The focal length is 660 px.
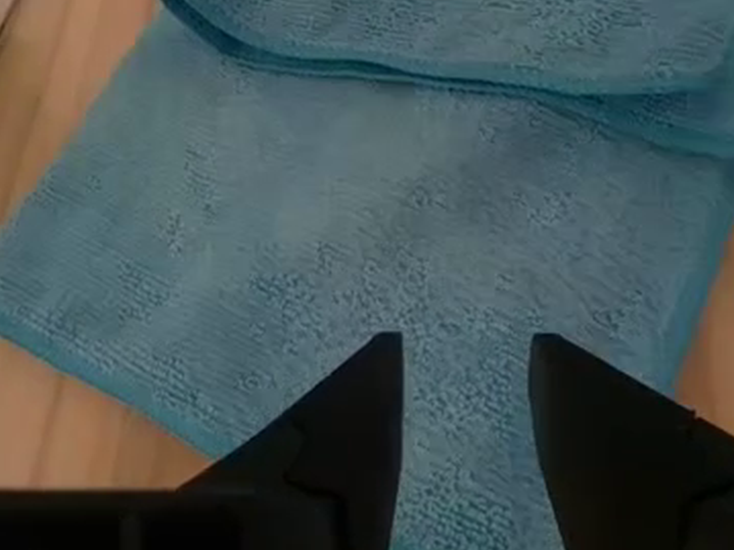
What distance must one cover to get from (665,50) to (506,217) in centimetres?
6.1

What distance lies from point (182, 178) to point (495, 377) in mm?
118

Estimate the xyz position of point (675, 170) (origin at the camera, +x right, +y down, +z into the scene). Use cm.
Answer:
(8.1, -2.7, 16.8)

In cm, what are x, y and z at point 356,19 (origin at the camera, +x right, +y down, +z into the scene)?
(-0.3, -8.3, 21.4)

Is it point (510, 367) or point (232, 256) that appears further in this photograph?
point (232, 256)

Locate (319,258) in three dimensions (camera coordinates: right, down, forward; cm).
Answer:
(-1.3, -0.5, 19.1)

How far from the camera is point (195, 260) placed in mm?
203

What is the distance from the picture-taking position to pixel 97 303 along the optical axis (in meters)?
0.206

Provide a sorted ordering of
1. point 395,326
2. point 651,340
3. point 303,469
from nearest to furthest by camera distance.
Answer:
point 303,469 < point 651,340 < point 395,326

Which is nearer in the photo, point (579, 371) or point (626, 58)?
point (579, 371)

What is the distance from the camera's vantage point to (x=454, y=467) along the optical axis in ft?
0.522

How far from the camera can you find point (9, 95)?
252 millimetres

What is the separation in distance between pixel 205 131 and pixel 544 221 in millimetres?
115

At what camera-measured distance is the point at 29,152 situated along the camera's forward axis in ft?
0.784

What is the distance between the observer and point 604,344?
157 millimetres

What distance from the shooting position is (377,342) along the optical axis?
0.101 metres

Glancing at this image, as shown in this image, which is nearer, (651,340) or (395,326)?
(651,340)

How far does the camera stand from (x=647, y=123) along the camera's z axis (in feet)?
0.559

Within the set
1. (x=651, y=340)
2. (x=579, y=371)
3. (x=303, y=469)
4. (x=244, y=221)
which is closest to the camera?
(x=303, y=469)

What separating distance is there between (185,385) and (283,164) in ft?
0.235

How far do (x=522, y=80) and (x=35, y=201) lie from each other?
163 mm

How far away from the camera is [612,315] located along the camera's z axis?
0.523 feet

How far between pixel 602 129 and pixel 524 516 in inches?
4.08
